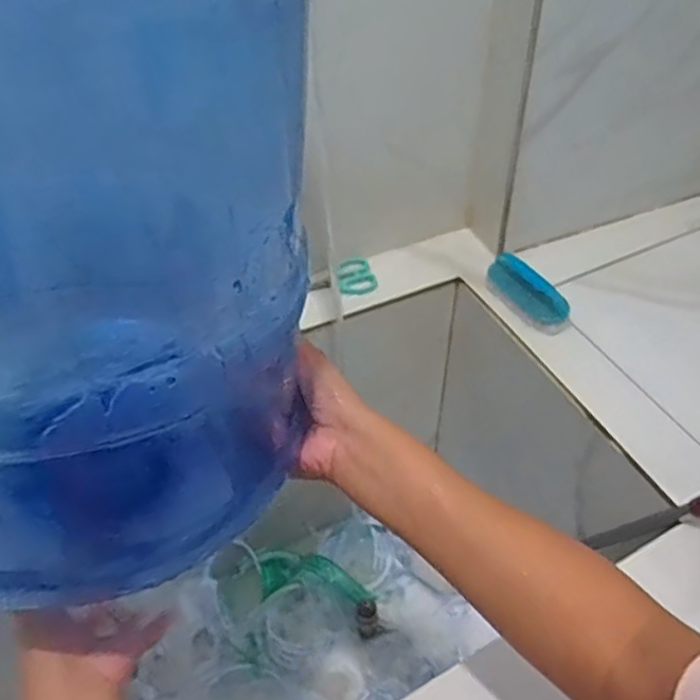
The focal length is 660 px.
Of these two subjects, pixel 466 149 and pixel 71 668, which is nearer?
pixel 71 668

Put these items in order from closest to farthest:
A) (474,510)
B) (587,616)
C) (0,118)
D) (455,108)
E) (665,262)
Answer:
(0,118)
(587,616)
(474,510)
(455,108)
(665,262)

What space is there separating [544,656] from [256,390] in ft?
0.77

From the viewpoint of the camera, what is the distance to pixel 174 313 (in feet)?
1.23

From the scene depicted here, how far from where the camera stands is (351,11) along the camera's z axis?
0.79 m

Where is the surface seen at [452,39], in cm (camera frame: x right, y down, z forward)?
(12.3, -35.5, 75.4)

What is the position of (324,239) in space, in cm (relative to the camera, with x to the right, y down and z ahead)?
(-2.8, -15.2, 93.3)

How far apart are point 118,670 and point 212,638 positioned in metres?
0.54

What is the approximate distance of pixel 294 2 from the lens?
30.3 centimetres

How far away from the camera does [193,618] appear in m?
0.93

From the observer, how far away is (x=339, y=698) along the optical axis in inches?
34.03

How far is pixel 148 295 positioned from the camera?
36.5 cm

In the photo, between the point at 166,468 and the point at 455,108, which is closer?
the point at 166,468

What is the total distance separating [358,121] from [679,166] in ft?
1.74

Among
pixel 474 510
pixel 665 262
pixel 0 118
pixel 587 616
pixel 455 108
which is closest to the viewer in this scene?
pixel 0 118

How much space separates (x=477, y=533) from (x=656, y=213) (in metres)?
0.77

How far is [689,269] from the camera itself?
0.88m

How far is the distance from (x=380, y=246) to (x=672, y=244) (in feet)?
1.34

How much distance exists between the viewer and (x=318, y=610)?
37.72 inches

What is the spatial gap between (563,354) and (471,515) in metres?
0.38

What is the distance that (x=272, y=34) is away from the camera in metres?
0.31

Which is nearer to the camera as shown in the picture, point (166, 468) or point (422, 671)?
point (166, 468)

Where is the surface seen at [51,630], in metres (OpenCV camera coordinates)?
(-0.187, 0.181, 0.451)
